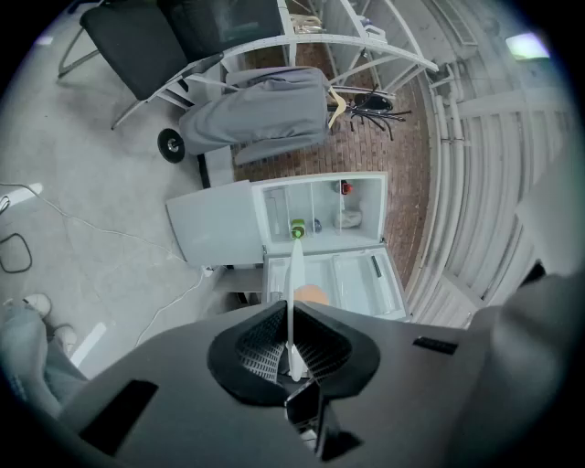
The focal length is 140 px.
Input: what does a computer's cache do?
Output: It keeps frequently used data close at hand so it can be accessed faster.
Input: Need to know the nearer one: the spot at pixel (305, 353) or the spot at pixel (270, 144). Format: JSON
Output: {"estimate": "spot at pixel (305, 353)"}
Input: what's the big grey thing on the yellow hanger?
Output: a piece of clothing, like a coat
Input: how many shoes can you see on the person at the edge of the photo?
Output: Two shoes are visible.
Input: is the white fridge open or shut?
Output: open
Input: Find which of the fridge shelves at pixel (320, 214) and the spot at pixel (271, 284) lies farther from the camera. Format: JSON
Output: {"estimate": "fridge shelves at pixel (320, 214)"}
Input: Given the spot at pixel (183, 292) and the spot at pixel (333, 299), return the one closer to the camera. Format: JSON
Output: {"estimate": "spot at pixel (333, 299)"}
